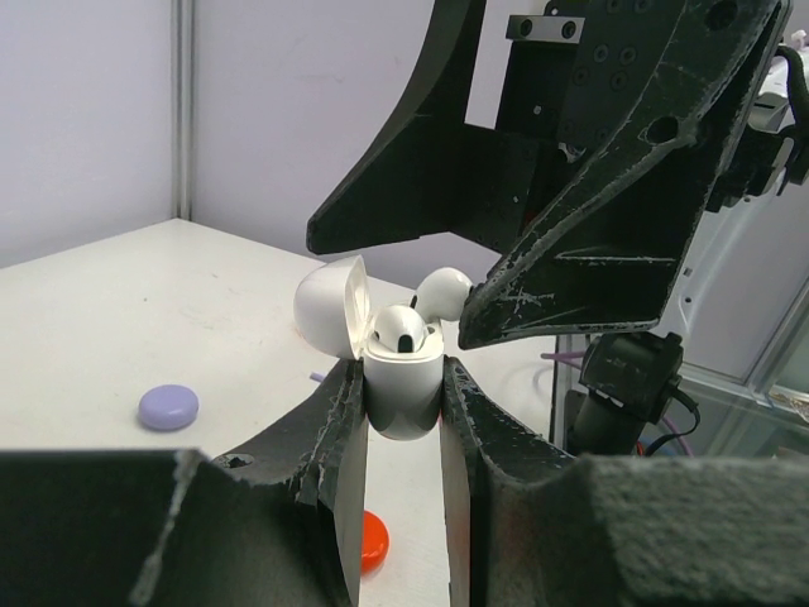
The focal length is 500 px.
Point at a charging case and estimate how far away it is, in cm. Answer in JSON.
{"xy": [335, 316], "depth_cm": 12.1}
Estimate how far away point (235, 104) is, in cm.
84.3
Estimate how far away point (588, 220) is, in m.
0.145
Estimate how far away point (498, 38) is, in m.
0.690
